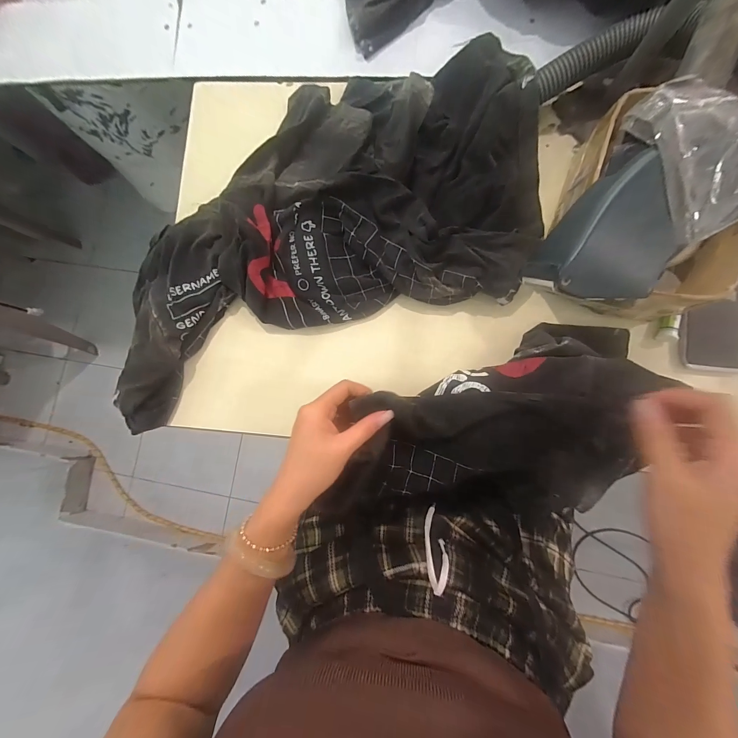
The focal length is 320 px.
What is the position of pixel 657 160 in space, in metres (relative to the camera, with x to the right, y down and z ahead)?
(0.138, -0.100, 0.151)

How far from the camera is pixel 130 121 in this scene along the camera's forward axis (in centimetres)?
92.7

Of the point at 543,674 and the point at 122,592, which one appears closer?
the point at 543,674

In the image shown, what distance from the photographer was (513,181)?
42.7cm

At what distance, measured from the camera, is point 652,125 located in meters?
0.152

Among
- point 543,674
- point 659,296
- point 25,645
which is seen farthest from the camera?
point 25,645

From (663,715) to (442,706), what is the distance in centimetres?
16.8

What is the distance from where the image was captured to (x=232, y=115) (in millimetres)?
480

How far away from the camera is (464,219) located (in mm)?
412

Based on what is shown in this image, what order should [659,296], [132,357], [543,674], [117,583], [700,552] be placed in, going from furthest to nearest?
[117,583] → [132,357] → [659,296] → [543,674] → [700,552]

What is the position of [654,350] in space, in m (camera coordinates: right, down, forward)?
(0.363, -0.023, 0.402)

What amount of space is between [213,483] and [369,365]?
1.165m

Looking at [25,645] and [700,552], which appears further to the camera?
[25,645]

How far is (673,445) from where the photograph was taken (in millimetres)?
228

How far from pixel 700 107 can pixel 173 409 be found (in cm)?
55.5

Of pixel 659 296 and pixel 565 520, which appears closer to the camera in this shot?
pixel 659 296

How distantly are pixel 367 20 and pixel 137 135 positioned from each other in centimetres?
90.4

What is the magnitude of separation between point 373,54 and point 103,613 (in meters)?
1.541

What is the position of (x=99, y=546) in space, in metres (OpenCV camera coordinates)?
(-0.838, 0.552, 0.981)

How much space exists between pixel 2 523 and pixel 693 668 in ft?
4.333

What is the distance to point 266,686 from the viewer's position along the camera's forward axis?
222 mm

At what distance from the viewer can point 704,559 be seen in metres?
0.213

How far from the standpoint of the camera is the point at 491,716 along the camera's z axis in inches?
8.75
